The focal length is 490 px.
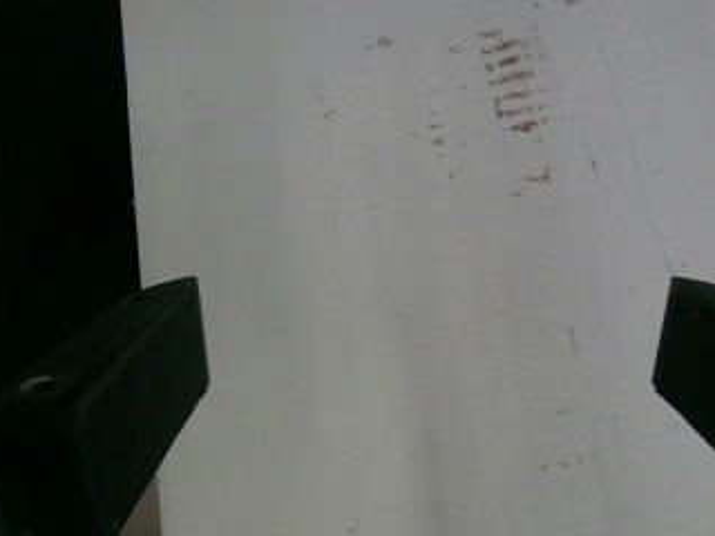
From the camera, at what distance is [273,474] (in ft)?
0.86

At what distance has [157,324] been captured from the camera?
7.9 cm

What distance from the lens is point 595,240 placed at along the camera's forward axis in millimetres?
277

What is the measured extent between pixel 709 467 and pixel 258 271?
27.3 cm

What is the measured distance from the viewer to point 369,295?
0.28m

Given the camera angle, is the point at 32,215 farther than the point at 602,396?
Yes

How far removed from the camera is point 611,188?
0.28 meters

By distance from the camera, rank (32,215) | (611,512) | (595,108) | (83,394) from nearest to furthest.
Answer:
(83,394)
(611,512)
(595,108)
(32,215)

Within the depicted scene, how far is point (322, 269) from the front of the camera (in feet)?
0.93

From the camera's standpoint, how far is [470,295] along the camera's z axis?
10.82 inches

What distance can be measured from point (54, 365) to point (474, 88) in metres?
0.28

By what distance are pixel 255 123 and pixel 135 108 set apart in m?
0.07

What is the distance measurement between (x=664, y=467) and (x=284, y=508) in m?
0.21

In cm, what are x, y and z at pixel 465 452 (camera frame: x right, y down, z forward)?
(5.9, 10.0, 26.0)

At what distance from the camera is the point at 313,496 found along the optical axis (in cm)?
26.1

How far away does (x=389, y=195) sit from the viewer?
0.944 ft

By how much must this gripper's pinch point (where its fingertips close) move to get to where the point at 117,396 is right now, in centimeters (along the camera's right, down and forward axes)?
(-4.8, 1.1, -4.3)

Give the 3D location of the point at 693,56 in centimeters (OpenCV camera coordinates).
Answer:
(21.4, -13.5, 29.4)

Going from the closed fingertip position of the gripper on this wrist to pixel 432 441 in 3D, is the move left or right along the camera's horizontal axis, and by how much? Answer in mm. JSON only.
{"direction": "right", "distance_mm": 25}

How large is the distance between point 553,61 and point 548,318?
0.532ft

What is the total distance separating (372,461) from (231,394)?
8.5cm

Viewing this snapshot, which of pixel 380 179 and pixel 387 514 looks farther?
pixel 380 179

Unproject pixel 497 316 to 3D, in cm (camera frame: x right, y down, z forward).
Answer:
(8.0, 2.7, 27.2)

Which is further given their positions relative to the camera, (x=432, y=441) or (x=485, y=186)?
(x=485, y=186)

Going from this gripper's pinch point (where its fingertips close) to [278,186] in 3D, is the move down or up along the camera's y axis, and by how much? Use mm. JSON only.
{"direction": "up", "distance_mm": 55}

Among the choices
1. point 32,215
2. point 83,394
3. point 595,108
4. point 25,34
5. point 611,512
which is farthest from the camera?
point 25,34

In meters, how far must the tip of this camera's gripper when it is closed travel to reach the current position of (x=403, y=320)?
0.17
